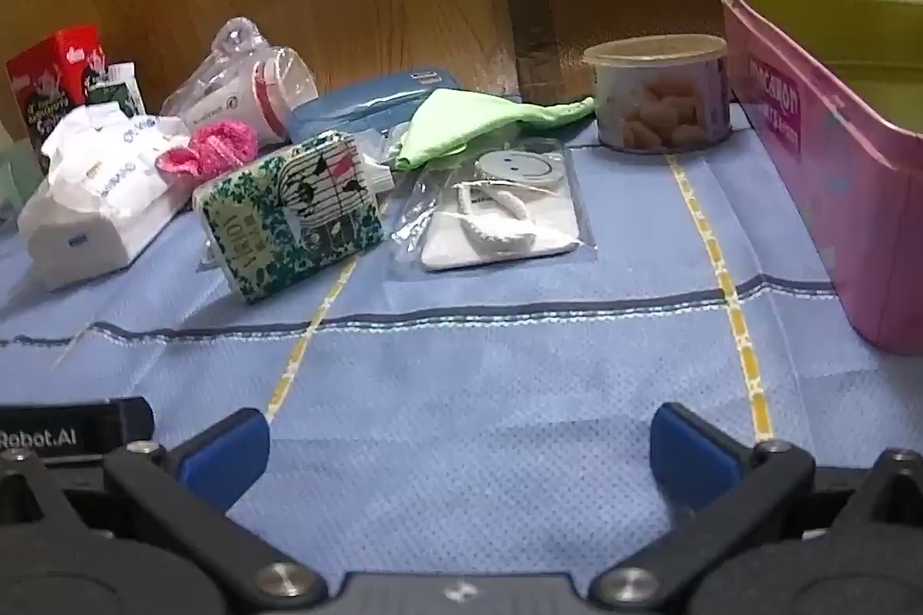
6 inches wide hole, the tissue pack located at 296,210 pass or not yes
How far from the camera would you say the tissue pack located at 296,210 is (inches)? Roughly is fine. about 10 inches
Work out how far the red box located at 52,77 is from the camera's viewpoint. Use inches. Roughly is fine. about 18 inches
